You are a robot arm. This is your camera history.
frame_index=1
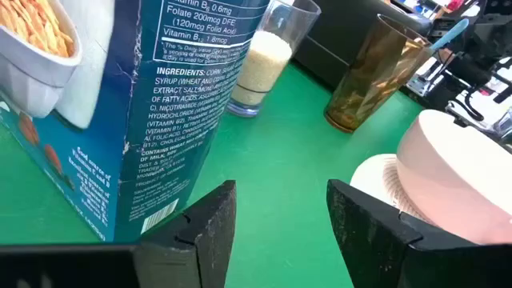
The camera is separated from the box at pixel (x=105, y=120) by 115 millimeters.
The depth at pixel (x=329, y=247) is 254 millimeters.
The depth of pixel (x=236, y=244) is 221 millimeters.
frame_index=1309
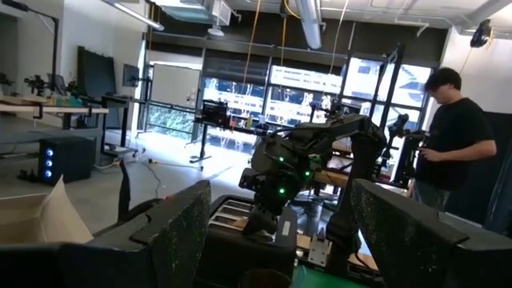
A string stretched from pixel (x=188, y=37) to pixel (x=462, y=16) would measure 4435 millimeters.
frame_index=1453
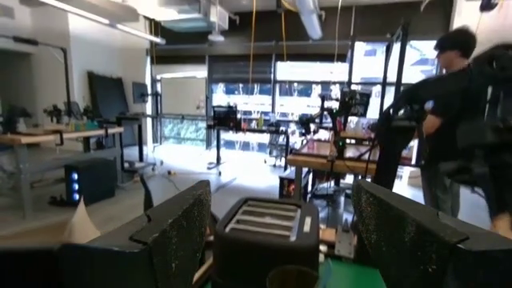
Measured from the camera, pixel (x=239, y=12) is 4750 millimeters away.
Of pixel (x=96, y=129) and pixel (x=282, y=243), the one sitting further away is pixel (x=96, y=129).
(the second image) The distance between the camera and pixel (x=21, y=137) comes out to 2527 millimeters.
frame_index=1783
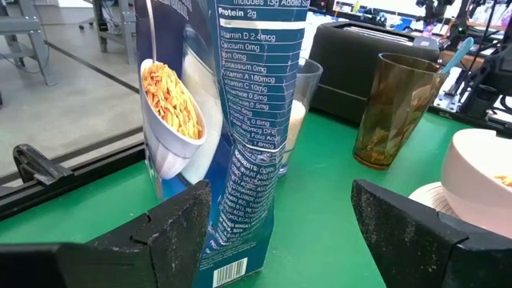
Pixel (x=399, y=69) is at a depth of 324 millimeters.
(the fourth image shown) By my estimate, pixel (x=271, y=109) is 122 millimeters from the camera.
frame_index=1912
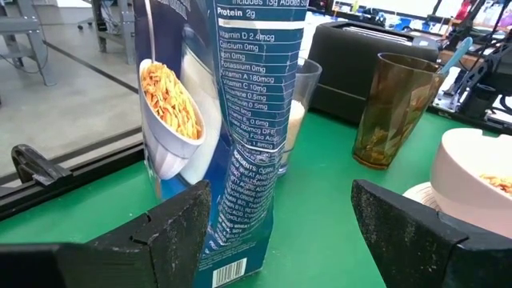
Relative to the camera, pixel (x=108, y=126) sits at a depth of 2323 millimeters.
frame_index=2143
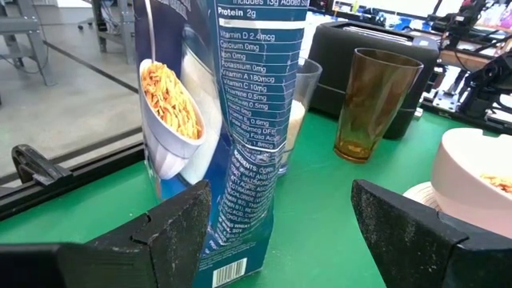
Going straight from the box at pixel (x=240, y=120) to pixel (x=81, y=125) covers 2672 millimeters.
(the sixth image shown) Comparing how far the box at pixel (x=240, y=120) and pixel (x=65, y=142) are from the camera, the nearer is the box at pixel (x=240, y=120).
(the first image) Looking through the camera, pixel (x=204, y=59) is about 110 millimeters away.
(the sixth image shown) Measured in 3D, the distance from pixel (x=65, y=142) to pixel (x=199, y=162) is 2398 millimeters.
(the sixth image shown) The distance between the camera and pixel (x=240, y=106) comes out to 119 millimeters.
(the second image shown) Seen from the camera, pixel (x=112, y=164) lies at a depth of 3684 millimeters.
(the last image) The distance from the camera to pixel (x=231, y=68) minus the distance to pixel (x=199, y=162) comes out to -66 millimeters.
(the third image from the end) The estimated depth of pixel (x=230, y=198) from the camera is 153 millimeters.
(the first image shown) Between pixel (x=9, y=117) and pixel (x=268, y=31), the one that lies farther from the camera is pixel (x=268, y=31).
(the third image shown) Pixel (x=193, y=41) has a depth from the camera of 4930 millimeters.
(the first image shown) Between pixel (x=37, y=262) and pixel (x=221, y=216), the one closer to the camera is pixel (x=37, y=262).
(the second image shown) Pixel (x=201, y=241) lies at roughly 93 millimeters from the camera.
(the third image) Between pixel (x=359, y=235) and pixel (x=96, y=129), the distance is 3216 millimeters.
